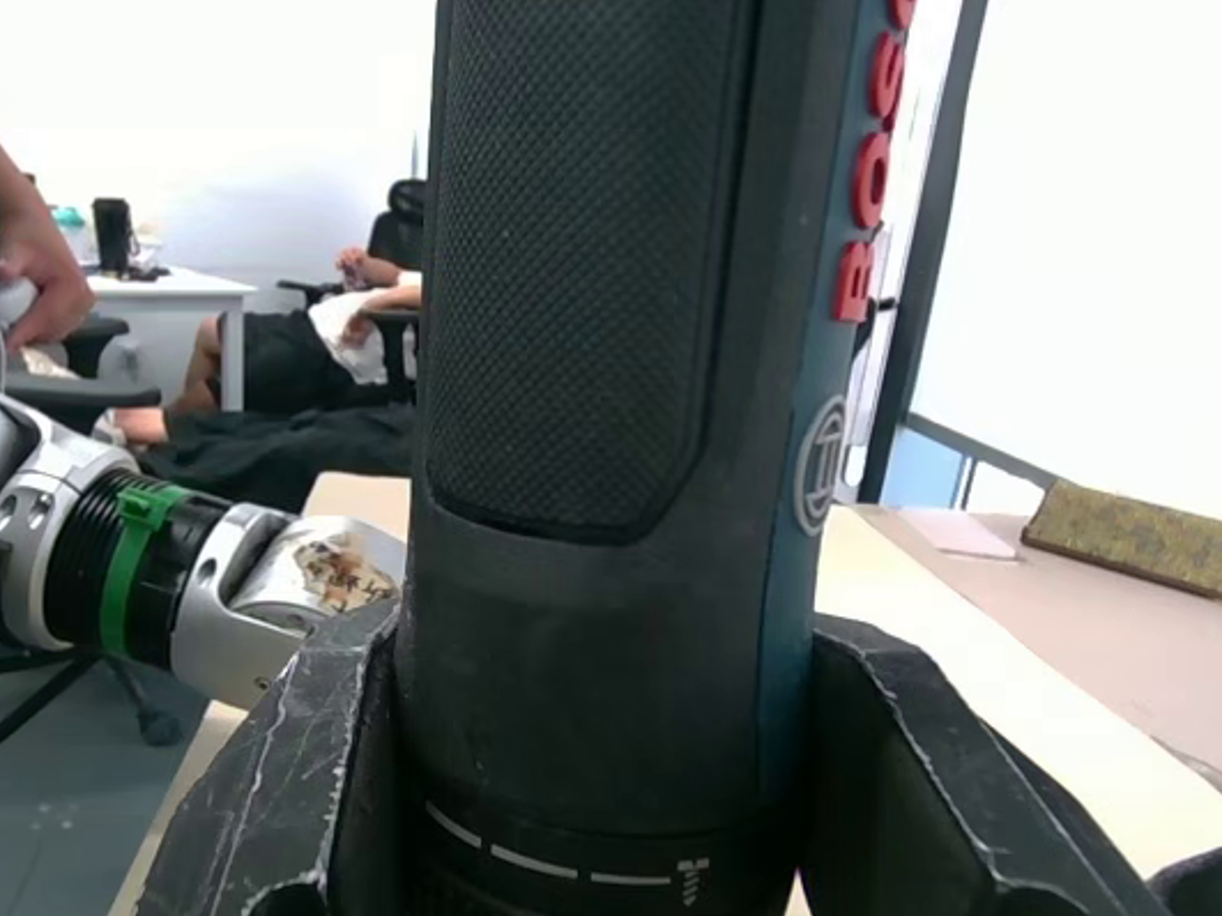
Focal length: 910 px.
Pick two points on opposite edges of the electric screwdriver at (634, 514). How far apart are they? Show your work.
Physical size ≈ 3.1 cm
Edge pixels: (415, 500), (819, 527)
Apparent size = √((819 − 415)² + (527 − 500)²) = 405 px
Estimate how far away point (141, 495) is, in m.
0.273
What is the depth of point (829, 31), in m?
0.058
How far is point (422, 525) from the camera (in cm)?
7.2
